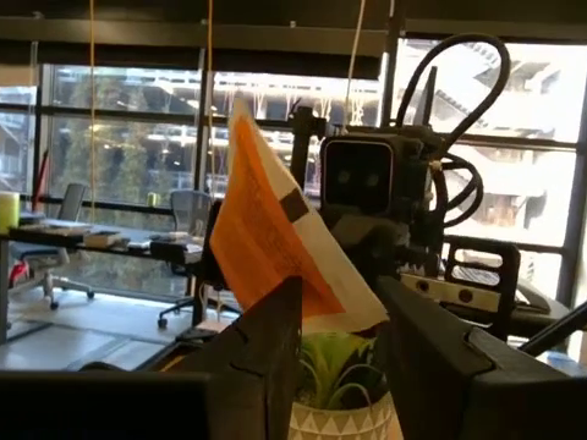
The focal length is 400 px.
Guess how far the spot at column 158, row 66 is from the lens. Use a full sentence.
Seen from the camera, the spot at column 158, row 66 lies at a depth of 3.55 meters.

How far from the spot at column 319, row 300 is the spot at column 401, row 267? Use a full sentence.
From the spot at column 401, row 267 to the spot at column 319, row 300 it is 0.11 meters.

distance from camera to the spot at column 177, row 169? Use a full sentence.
From where the picture was taken, the spot at column 177, row 169 is about 3.58 meters away.

